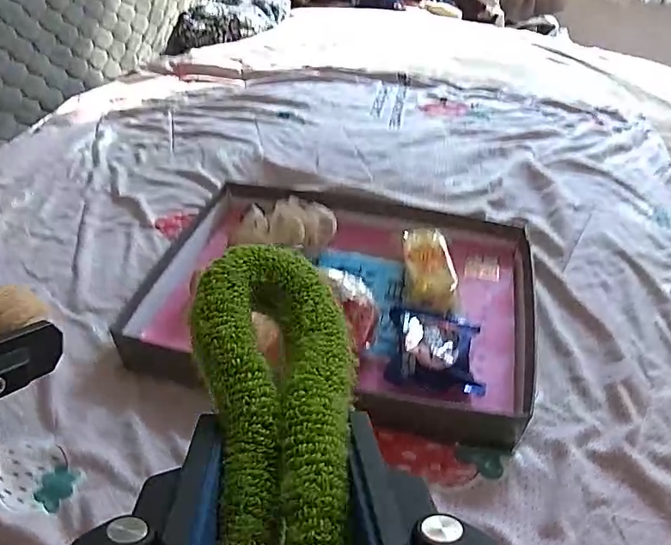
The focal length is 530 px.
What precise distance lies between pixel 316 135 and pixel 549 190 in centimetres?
30.4

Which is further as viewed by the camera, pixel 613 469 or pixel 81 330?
pixel 81 330

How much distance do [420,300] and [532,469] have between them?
161mm

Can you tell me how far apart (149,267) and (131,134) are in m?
0.316

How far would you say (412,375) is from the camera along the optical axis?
35.3 centimetres

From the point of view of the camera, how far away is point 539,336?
412 mm

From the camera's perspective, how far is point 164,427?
33.1cm

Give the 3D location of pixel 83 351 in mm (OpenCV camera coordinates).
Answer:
(-198, 62, 380)

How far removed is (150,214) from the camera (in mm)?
535

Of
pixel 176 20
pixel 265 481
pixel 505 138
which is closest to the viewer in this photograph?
pixel 265 481

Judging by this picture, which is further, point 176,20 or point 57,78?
point 176,20

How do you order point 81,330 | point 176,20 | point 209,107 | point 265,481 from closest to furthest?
point 265,481, point 81,330, point 209,107, point 176,20

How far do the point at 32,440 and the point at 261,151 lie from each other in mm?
442

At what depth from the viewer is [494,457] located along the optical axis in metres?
0.321

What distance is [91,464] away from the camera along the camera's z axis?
29.7 centimetres

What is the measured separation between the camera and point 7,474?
0.920ft

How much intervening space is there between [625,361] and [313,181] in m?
0.369

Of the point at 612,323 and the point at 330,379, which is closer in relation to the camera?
the point at 330,379

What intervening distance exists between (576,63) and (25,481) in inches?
55.19

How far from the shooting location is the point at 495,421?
31.6cm

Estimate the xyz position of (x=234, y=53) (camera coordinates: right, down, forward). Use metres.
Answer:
(-0.218, -0.496, 1.105)

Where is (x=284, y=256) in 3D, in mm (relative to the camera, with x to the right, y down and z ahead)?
(-13, -4, 138)

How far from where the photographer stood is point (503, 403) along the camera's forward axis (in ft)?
1.154
